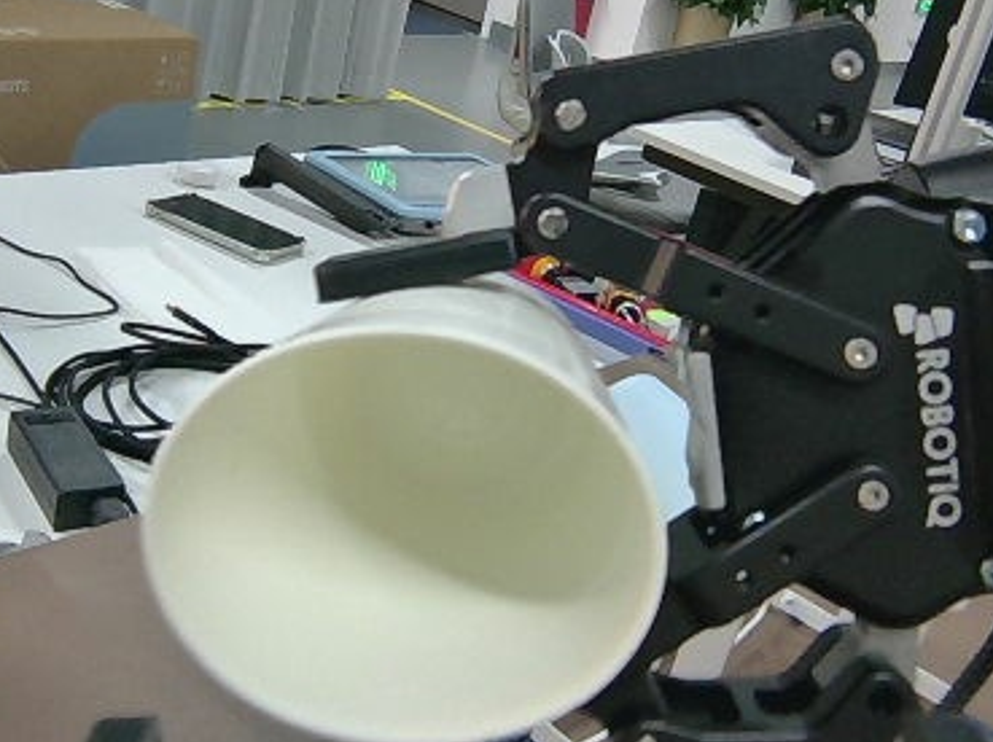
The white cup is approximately 7.9 centimeters in width.
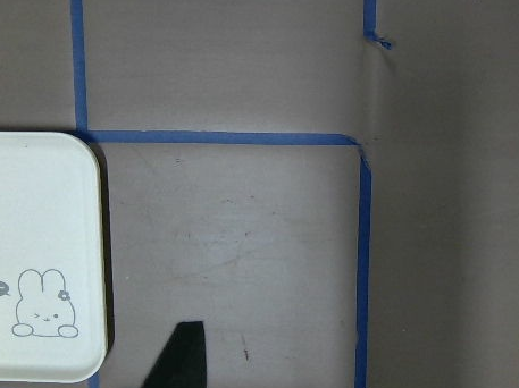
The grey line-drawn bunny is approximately 4.7 centimeters in width.
